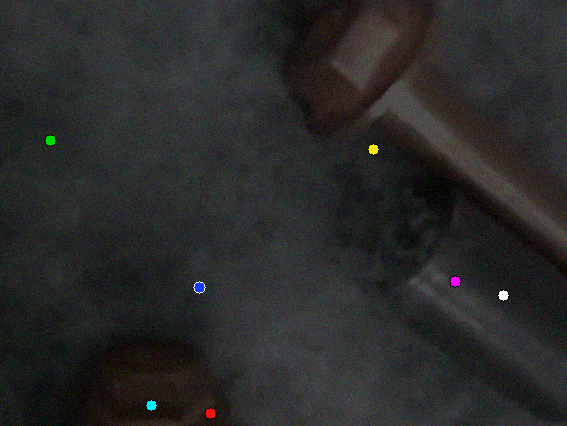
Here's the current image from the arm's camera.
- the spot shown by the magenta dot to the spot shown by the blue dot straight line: 1.4 in
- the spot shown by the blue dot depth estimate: 4.8 in
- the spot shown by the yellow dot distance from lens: 4.9 in
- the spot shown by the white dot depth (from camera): 4.8 in
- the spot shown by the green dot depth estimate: 4.4 in
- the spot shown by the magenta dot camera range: 4.7 in
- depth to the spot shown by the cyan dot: 4.3 in
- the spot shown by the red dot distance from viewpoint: 4.4 in
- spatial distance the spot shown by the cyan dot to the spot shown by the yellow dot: 1.9 in
